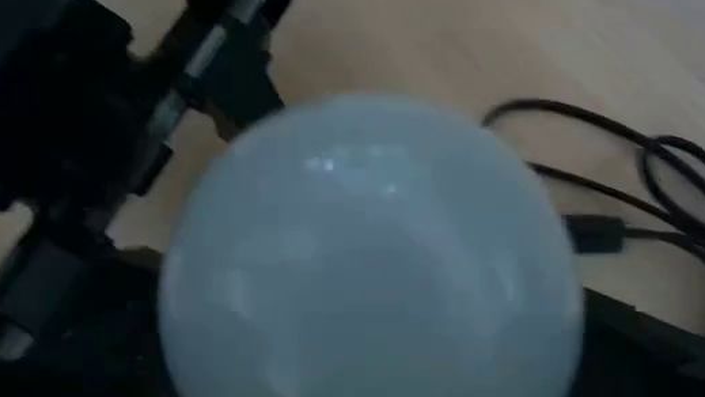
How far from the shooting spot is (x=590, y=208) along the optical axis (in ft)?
0.685

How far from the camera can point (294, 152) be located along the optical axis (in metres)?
0.067

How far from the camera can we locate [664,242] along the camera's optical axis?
20.7 centimetres

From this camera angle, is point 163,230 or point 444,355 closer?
point 444,355

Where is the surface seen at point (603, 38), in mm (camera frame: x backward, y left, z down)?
(-217, -120, -77)

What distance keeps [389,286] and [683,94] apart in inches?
8.65

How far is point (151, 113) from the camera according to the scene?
5.13 inches

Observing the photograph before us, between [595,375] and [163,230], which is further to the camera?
[163,230]

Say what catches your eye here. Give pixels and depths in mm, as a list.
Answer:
- pale dome [370, 268]: 64 mm

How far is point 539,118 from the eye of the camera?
0.701 feet

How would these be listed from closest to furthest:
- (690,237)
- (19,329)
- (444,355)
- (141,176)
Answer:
(444,355)
(19,329)
(141,176)
(690,237)

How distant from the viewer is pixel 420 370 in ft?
0.212

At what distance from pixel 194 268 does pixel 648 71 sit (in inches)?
9.14

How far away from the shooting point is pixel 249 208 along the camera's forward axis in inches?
2.60

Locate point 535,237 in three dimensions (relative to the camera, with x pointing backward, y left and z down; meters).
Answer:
(-0.071, -0.028, 0.006)

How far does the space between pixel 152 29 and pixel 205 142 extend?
6.9 cm

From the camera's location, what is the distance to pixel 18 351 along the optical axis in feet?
0.360

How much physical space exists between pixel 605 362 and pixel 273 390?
5.1 cm
